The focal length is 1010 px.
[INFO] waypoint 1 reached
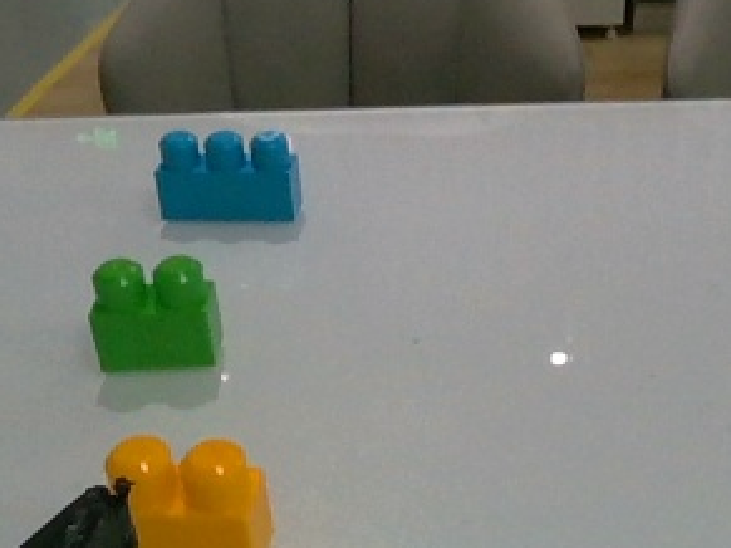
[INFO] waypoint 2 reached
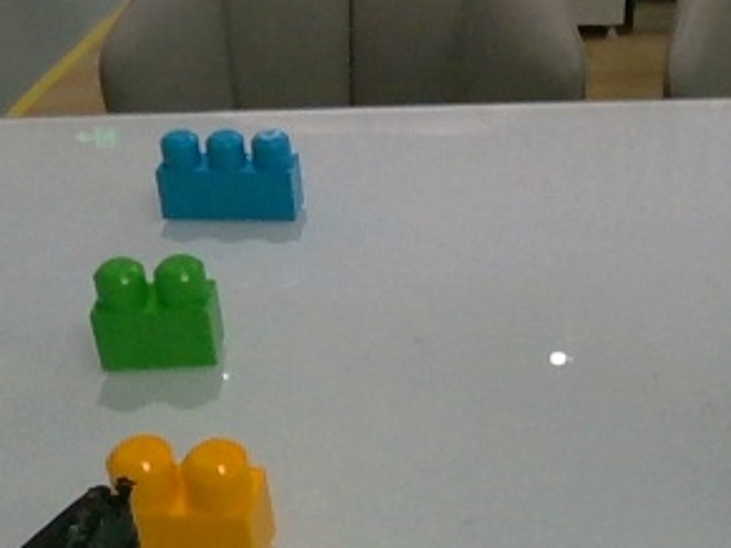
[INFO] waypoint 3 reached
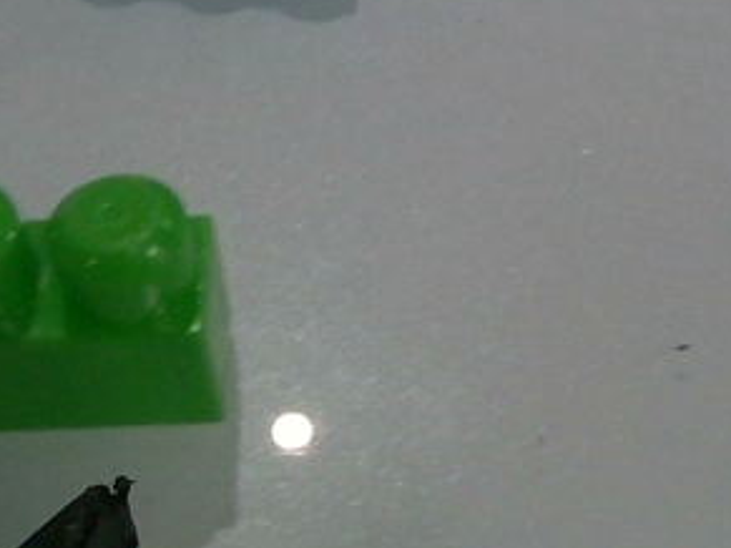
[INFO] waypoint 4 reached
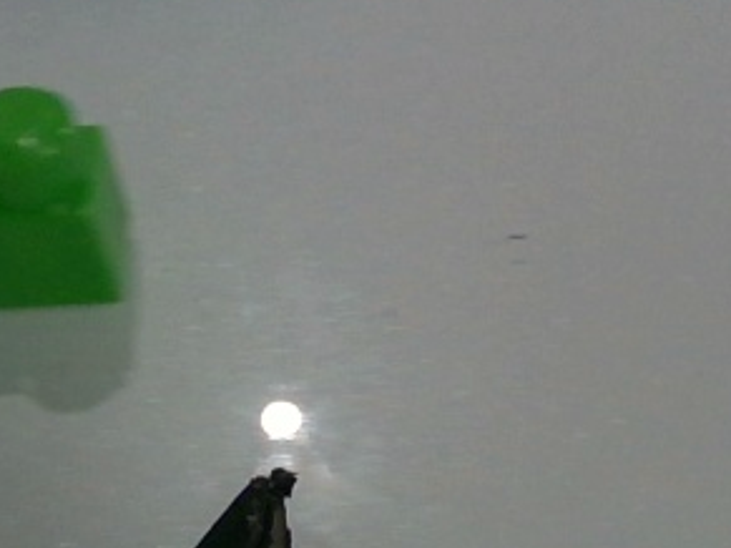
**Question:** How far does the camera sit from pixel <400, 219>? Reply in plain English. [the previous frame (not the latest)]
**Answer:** The camera depth at pixel <400, 219> is 10.8 inches.

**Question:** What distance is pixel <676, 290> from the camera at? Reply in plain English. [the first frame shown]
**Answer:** Along the camera's viewing axis, pixel <676, 290> is 23.9 inches out.

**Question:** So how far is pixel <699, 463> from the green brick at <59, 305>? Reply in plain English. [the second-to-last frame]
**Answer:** Measured in 3D, the distance from pixel <699, 463> to the green brick at <59, 305> is 5.8 inches.

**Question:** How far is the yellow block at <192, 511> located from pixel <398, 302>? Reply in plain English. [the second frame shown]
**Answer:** A straight line from the yellow block at <192, 511> to pixel <398, 302> would be 9.2 inches long.

